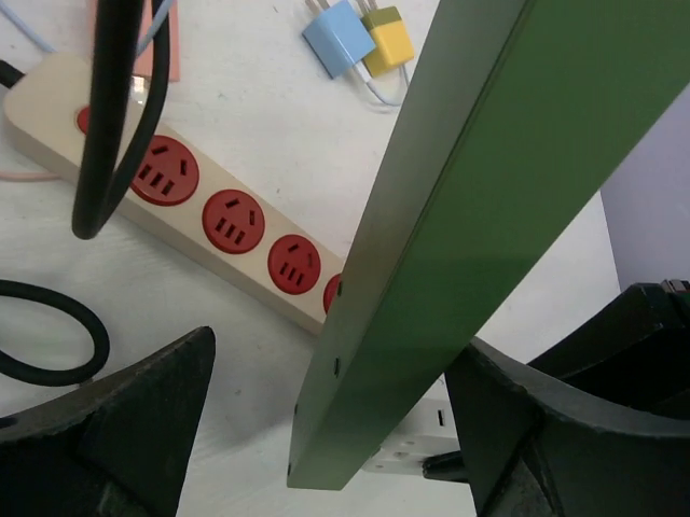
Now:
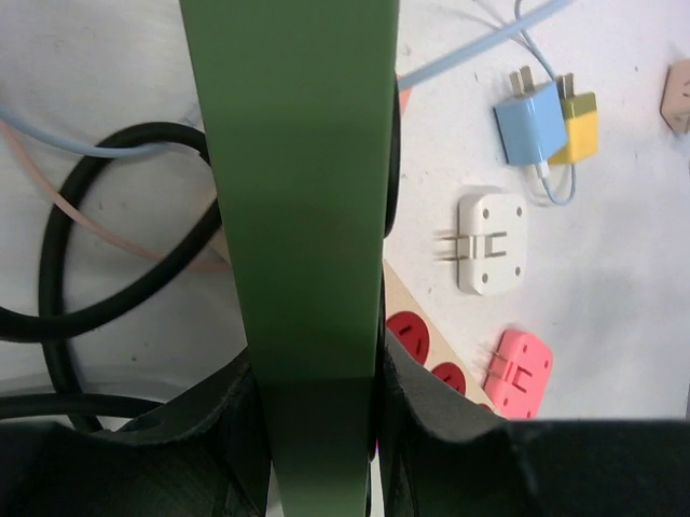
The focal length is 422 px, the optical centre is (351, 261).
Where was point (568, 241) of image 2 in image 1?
hidden
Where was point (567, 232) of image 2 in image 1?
hidden
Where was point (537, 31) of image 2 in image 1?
out of view
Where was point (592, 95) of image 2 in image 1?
[394, 8]
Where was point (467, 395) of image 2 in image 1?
[325, 265]
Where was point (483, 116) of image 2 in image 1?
[293, 41]
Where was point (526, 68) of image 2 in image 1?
out of view
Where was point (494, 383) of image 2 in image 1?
hidden
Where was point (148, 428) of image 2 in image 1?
on the gripper
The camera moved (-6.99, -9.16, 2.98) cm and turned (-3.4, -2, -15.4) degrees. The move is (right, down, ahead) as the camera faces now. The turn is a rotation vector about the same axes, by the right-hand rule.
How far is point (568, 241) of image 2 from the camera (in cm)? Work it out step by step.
Match in image 1: hidden, so can't triangulate
Depth by eye ≈ 34.9 cm
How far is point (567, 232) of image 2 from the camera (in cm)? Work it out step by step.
Match in image 1: hidden, so can't triangulate
Depth by eye ≈ 34.6 cm
